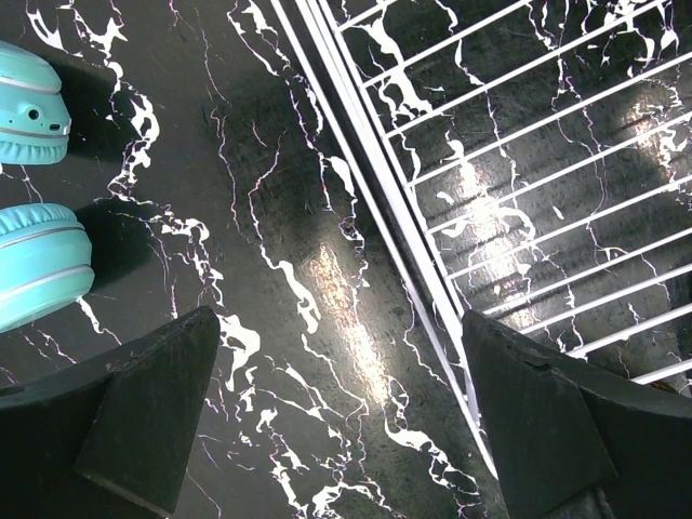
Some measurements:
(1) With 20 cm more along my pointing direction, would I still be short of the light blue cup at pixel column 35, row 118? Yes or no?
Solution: no
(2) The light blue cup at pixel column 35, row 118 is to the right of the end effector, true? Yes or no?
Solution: no
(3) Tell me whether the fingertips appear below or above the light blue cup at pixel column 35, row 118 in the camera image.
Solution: below
